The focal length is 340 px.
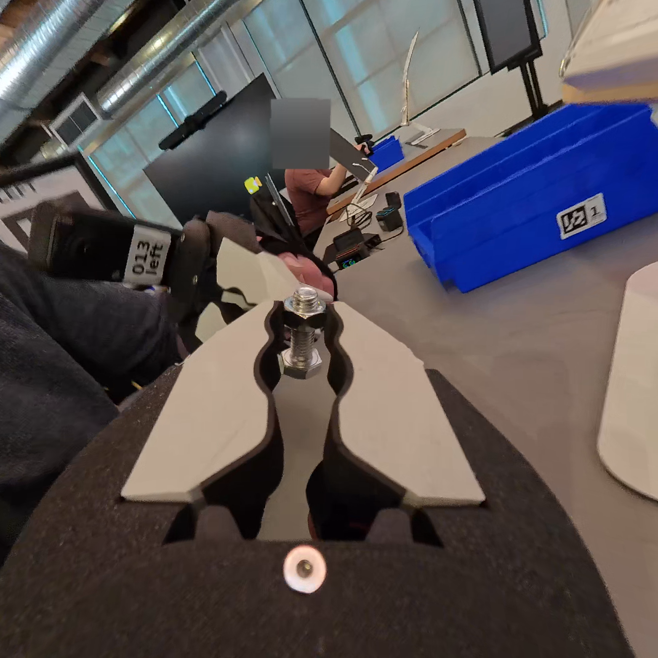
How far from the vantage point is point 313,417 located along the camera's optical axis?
1.168 ft

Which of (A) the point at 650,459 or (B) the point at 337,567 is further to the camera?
(A) the point at 650,459

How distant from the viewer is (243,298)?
18.3cm

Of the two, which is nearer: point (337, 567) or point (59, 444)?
point (337, 567)

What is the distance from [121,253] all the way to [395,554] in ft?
0.741

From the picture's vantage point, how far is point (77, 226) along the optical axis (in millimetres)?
179

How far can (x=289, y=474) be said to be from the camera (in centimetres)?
30.1

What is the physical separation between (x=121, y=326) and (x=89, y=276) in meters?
0.243

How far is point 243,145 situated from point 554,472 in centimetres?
403.3

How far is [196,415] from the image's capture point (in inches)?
2.96

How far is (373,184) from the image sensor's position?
1.828 metres

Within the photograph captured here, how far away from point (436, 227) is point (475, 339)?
0.407ft

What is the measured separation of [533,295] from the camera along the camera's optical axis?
35.4 centimetres

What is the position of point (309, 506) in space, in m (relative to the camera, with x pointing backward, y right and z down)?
(-0.256, -0.016, 0.136)

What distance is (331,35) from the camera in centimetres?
425.5

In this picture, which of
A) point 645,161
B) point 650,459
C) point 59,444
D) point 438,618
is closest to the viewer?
point 438,618

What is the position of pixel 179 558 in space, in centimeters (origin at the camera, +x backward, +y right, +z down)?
(-4.7, -2.2, 3.4)

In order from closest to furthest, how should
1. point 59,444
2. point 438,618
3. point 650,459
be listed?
point 438,618
point 650,459
point 59,444

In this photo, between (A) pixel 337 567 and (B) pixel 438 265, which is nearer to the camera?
(A) pixel 337 567

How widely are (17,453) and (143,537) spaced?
0.955ft

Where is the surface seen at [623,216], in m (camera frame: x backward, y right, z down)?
(-0.373, 0.296, -0.114)

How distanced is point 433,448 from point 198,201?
4.311 meters

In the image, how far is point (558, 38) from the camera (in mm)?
4122
